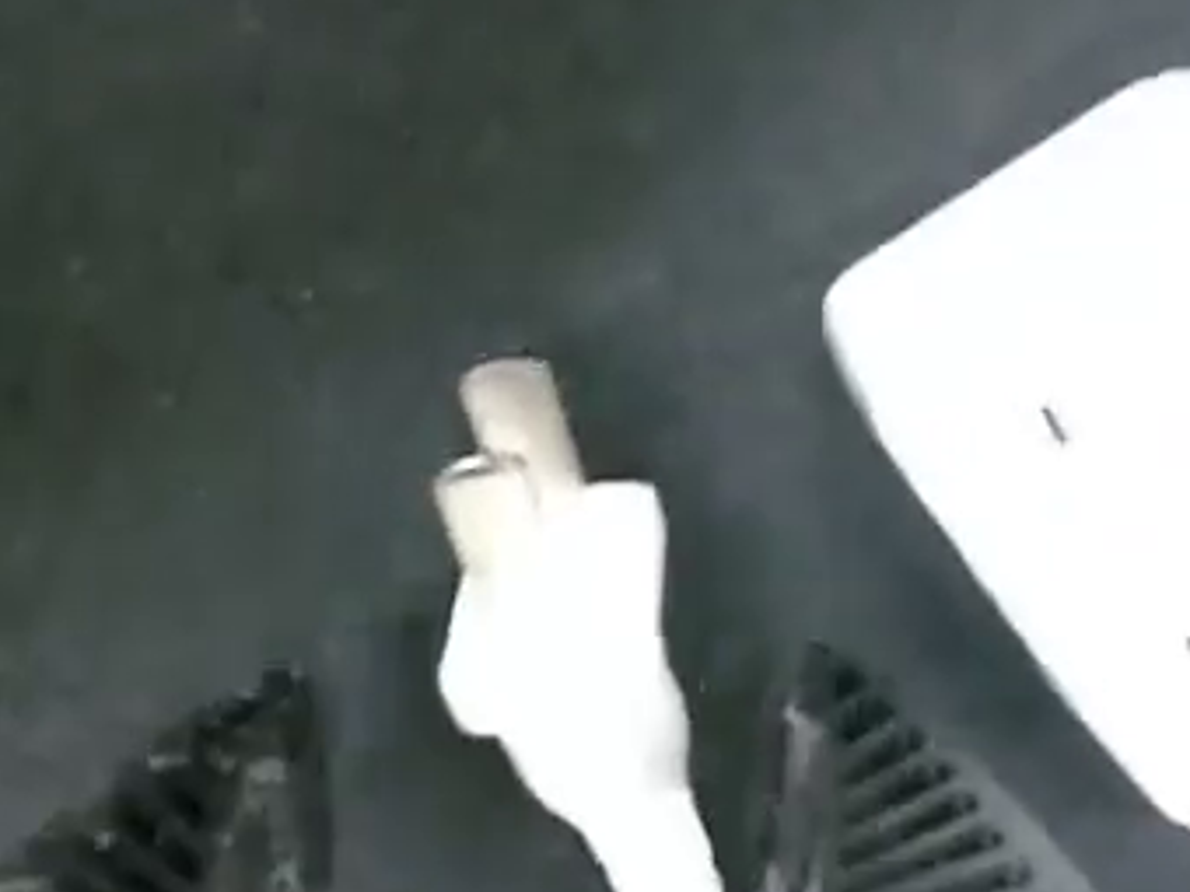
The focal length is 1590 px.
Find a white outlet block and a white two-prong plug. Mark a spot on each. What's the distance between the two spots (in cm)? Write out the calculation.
White outlet block: at (1188, 435), depth ~ 10.7 cm
White two-prong plug: at (558, 641), depth ~ 12.0 cm
Gap in the image plane ~ 4.4 cm
Depth gap = 12.0 - 10.7 = 1.3 cm
Straight-line distance = sqrt(gap in the image plane**2 + depth gap**2) = sqrt(4.4**2 + 1.3**2) = 4.6 cm
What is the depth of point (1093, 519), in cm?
11.0
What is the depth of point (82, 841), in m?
0.104
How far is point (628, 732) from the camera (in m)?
0.122
